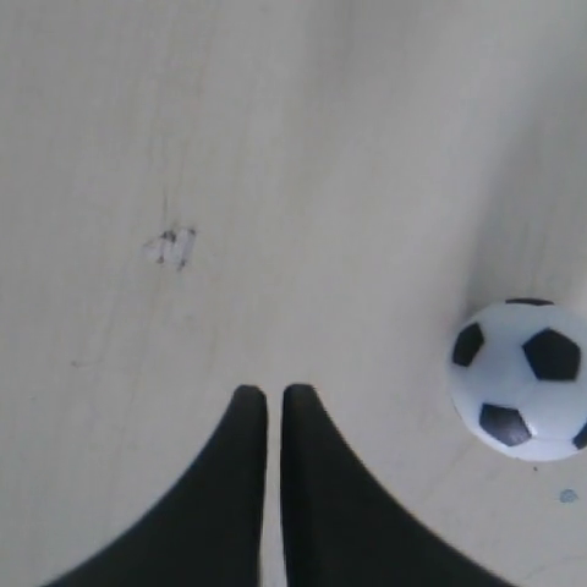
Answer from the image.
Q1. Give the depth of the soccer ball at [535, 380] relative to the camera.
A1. Approx. 4.8 in

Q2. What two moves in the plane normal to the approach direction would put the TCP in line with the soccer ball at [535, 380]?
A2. Right: 2.0 in; up: 0.3 in

